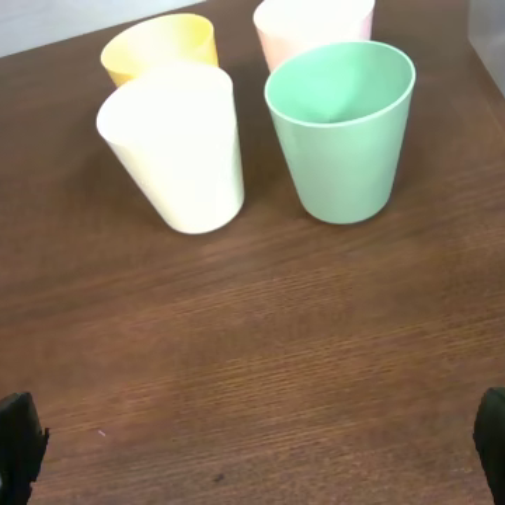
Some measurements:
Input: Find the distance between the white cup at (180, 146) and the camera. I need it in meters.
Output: 0.235 m.
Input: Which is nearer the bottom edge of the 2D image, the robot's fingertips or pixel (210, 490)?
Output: Pixel (210, 490).
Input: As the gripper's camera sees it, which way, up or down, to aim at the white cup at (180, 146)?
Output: Up.
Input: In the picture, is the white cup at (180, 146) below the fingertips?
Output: No.
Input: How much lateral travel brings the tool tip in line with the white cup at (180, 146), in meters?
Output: Left by 0.043 m.
